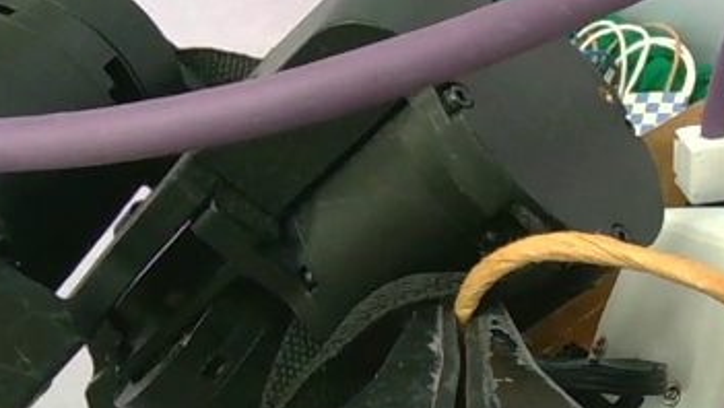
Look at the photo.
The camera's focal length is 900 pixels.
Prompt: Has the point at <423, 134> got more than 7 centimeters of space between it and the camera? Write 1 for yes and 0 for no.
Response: 1

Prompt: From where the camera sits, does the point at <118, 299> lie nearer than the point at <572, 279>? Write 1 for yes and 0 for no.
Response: 0

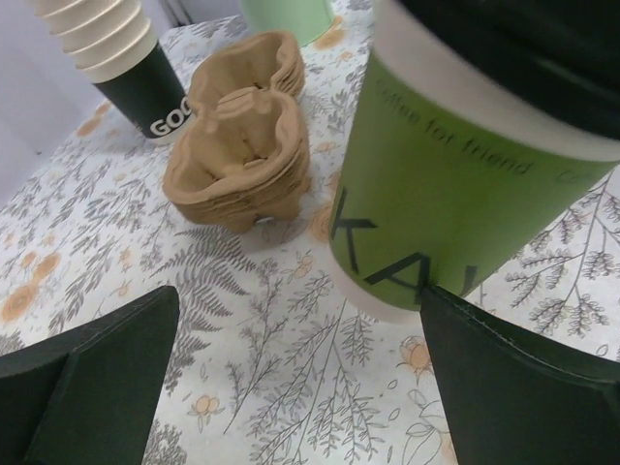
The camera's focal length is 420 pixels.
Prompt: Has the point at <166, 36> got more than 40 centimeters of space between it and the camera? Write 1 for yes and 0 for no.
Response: 1

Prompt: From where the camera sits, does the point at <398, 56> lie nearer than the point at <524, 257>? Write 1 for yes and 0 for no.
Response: 1

